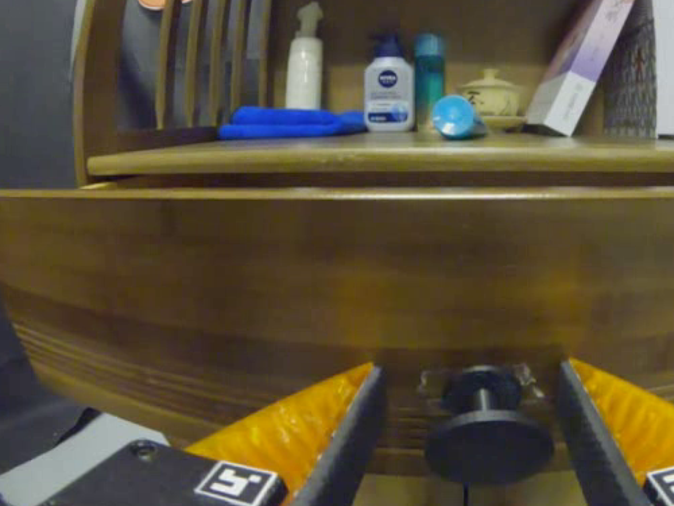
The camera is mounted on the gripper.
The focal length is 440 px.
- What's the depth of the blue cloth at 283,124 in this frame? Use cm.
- 42.8 cm.
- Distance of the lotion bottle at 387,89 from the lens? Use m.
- 0.484 m.
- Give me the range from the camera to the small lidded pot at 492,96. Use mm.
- 420 mm.
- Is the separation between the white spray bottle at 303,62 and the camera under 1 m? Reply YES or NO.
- YES.
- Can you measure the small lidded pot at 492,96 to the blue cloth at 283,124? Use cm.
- 22.8 cm.
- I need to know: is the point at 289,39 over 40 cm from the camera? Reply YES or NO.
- YES.
